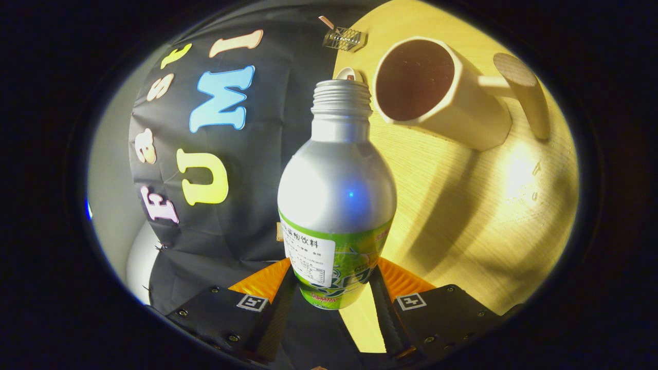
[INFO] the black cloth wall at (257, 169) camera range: 71 cm.
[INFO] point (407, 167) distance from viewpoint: 25 cm.
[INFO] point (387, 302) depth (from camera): 7 cm.
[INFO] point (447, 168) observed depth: 17 cm.
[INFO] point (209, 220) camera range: 75 cm.
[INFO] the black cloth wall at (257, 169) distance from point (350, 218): 74 cm.
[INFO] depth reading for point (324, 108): 7 cm.
